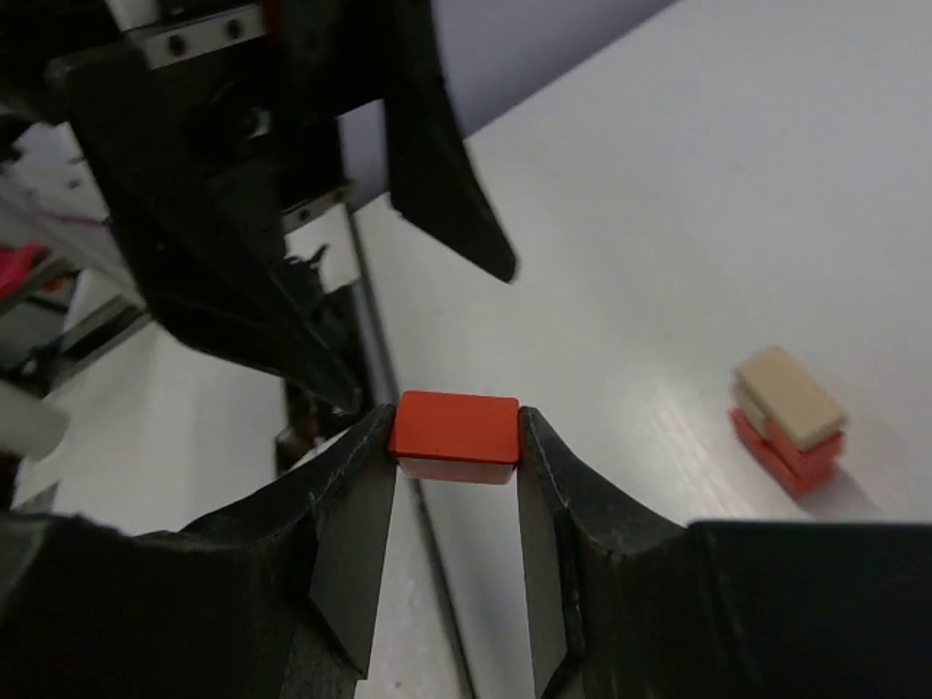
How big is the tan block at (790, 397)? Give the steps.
True size ~ 5.8 cm
Edge pixels: (753, 357), (827, 436)
Apparent size = sqrt((827 - 753)**2 + (436 - 357)**2) = 108 px
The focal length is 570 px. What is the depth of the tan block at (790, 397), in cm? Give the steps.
Depth = focal length * true size / apparent size = 570 * 5.8 / 108 = 30.6 cm
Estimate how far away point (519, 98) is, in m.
0.797
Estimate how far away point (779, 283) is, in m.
0.437
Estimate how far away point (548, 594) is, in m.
0.078
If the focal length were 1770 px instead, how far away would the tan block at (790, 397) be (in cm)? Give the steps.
Depth = focal length * true size / apparent size = 1770 * 5.8 / 108 = 95.1 cm
